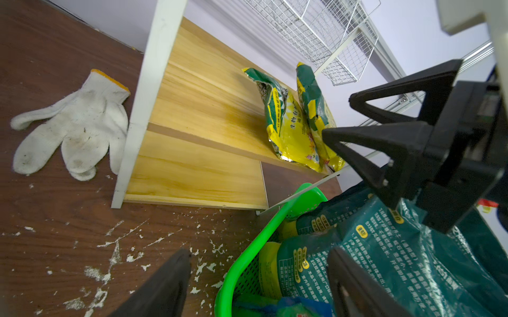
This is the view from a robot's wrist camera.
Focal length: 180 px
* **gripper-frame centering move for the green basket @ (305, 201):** right by 13.3 centimeters, down by 22.8 centimeters
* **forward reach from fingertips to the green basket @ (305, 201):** 31.1 centimeters
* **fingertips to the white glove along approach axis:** 21.4 centimeters
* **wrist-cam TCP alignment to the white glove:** left by 27.1 centimeters, up by 0.2 centimeters
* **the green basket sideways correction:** right by 13.3 centimeters
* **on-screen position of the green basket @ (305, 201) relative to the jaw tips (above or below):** above
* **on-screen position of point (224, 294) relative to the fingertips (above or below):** below
